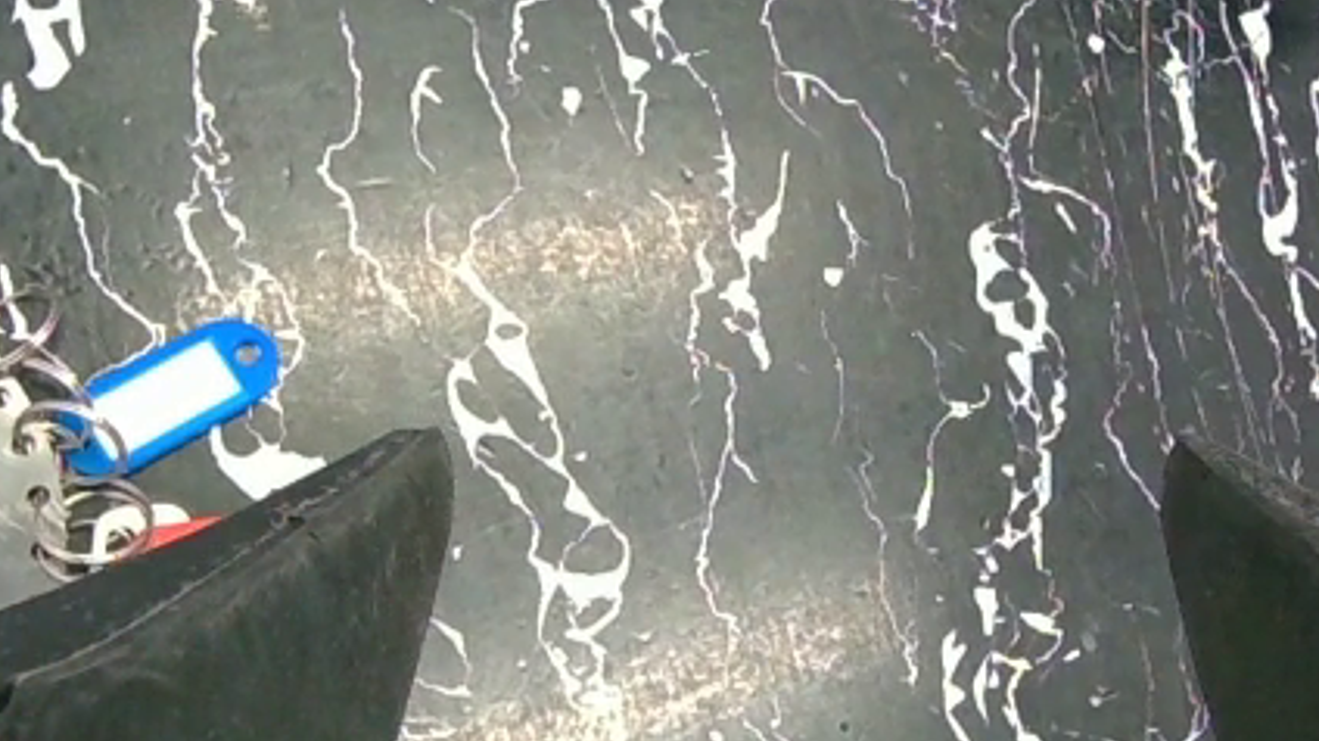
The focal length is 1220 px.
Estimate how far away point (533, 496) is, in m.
0.313
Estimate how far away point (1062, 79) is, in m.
0.412
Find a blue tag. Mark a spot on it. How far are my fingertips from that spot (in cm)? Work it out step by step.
Where the fingertips would meet: at (804, 464), depth: about 14.9 cm
Blue tag: at (209, 375), depth: about 27.7 cm
Ahead = object depth - fingertip depth = 27.7 - 14.9 = 12.8 cm
Right of the fingertips: about -13.8 cm
Down from the fingertips: about -0.4 cm
Distance = sqrt(ahead^2 + right^2 + down^2) = sqrt(12.8^2 + (-13.8)^2 + (-0.4)^2) = 18.8 cm
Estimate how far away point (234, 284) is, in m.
0.288
